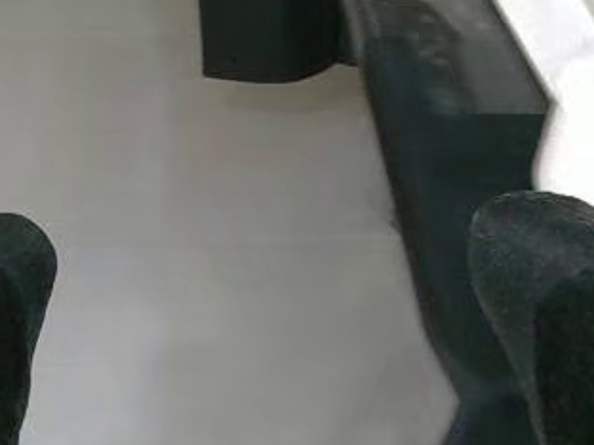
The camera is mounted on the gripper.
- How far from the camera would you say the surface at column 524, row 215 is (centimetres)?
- About 9.7 centimetres.
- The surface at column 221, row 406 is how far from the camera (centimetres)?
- The camera is 94.4 centimetres from the surface at column 221, row 406.
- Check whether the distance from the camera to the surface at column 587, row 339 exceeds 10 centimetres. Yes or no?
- no
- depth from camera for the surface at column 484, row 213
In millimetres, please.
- The camera is 103 millimetres from the surface at column 484, row 213.
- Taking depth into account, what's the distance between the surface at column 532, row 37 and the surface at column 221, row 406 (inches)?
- Around 28.9 inches, point to point.
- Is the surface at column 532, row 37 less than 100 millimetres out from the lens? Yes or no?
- no
